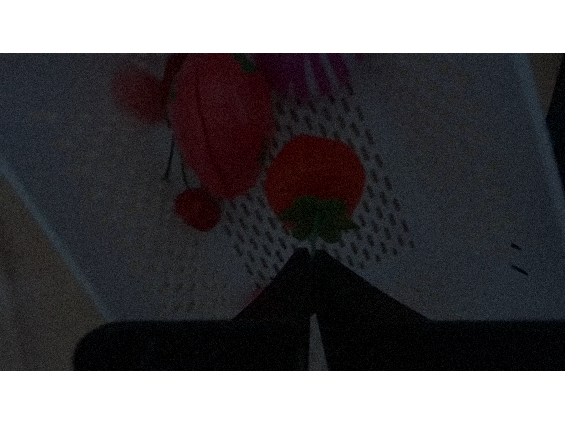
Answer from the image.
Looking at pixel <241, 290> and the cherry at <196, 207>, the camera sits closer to the cherry at <196, 207>.
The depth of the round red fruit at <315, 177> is 0.103 m.
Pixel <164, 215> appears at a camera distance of 0.156 m.
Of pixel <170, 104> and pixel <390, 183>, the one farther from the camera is pixel <390, 183>.
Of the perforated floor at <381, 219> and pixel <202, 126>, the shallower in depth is pixel <202, 126>.
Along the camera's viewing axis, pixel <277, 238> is 0.181 m out.
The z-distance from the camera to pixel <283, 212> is 0.109 m.
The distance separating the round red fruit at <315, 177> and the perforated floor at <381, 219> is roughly 0.085 m.
